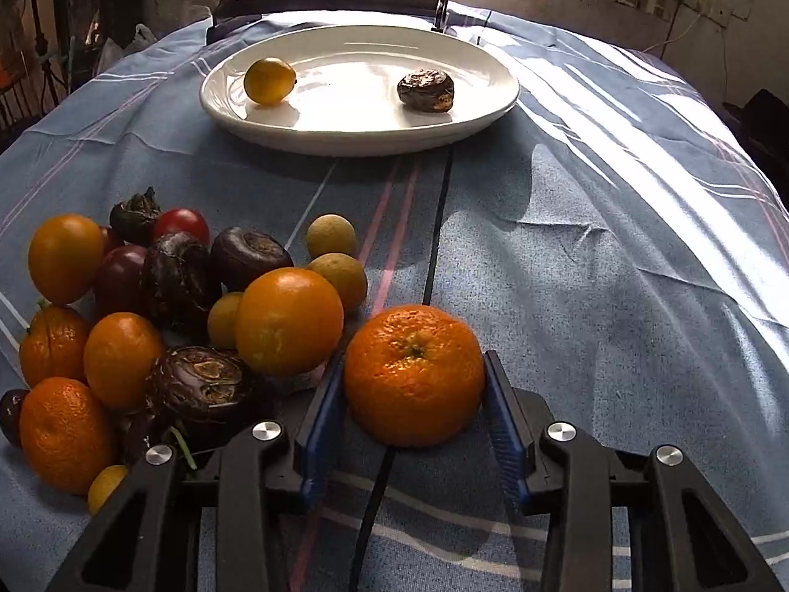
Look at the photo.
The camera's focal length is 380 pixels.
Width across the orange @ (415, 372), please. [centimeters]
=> 4.2 cm.
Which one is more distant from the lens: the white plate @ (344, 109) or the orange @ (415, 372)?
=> The white plate.
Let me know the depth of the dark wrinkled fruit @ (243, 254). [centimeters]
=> 13.5 cm.
